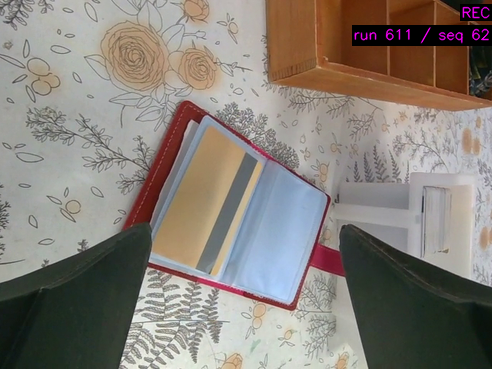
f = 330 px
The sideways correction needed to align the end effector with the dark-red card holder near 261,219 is 1.0 cm to the right.
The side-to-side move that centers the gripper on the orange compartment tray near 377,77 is 10.0 cm to the right.
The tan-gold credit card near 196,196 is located 6.8 cm from the end effector's fingertips.
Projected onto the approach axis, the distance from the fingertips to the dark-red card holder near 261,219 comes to 5.7 cm.
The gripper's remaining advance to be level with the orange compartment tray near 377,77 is 14.9 cm.
